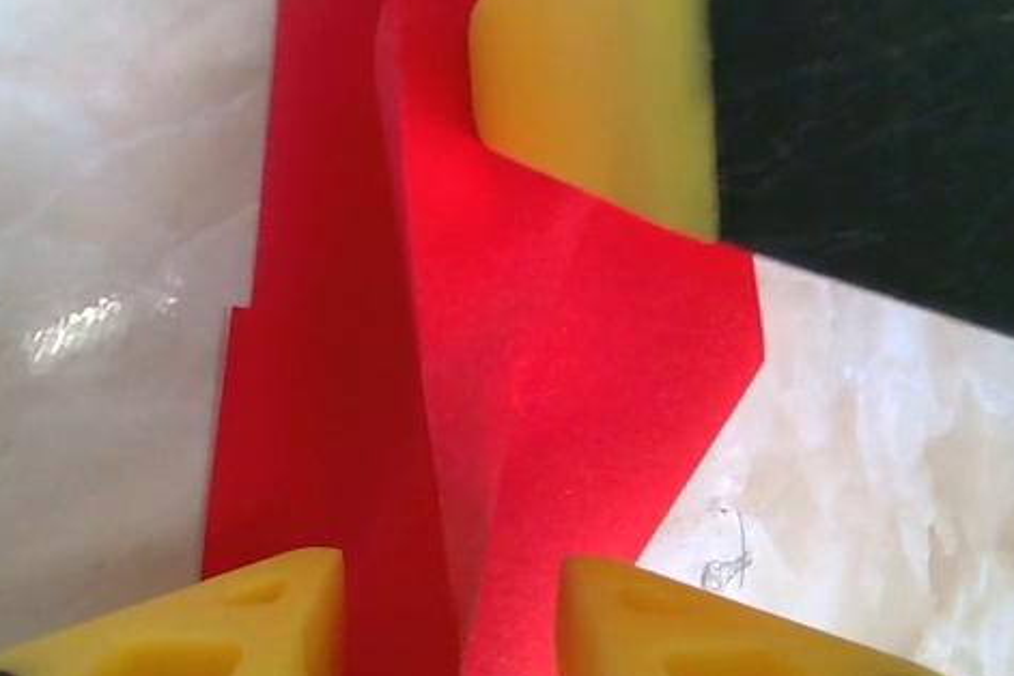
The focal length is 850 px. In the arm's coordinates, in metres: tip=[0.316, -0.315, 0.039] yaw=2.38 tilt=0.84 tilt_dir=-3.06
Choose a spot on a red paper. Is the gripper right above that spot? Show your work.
Red paper: pixel (485, 377)
Going straight down, the gripper lands at: (368, 563)
Offset right in the picture ≈ 0.017 m
Offset up in the picture ≈ 0.024 m
Picture right, in the arm's axes = (cos(yaw), sin(yaw)) = (cos(2.38), sin(2.38)) = (-0.724, 0.690)
Picture up, in the arm's axes = (-sin(yaw), cos(yaw)) = (-0.690, -0.724)
Move = offset right · picture right + offset up · picture up = 0.017 · (-0.724, 0.690) + 0.024 · (-0.690, -0.724) = (-0.029, -0.006) m
Target = tip + move = (0.316, -0.315) + (-0.029, -0.006) = (0.287, -0.321) m
Length of the move = √((-0.029)² + (-0.006)²) = 0.030 m
Lined up (within 0.02 m)? 0.030 ≥ 0.02, so no
